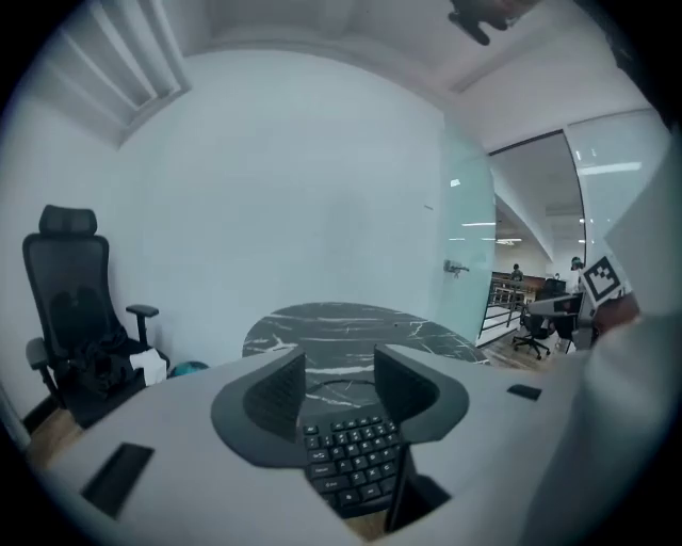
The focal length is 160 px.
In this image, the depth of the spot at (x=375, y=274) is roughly 972 mm.
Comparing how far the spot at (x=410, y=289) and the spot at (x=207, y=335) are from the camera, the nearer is the spot at (x=207, y=335).
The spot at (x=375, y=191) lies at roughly 922 mm from the camera.
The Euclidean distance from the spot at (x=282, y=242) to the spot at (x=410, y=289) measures 870 mm.
